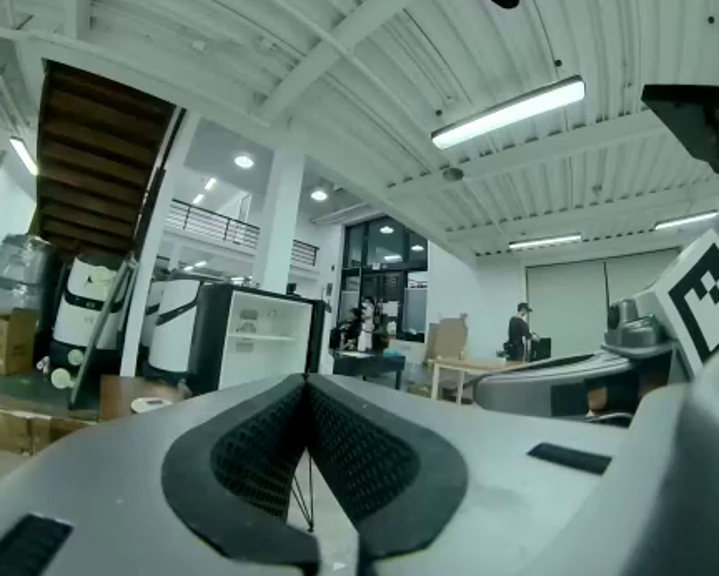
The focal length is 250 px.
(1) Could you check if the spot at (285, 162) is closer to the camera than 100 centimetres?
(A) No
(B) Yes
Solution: A
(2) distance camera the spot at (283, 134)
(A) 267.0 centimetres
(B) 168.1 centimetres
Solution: A
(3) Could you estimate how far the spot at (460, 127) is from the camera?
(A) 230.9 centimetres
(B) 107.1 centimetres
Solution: A
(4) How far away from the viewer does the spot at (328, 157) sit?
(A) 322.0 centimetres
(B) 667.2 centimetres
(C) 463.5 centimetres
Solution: A
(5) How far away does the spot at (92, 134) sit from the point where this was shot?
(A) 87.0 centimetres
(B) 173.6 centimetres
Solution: B
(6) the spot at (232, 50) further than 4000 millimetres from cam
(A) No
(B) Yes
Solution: A
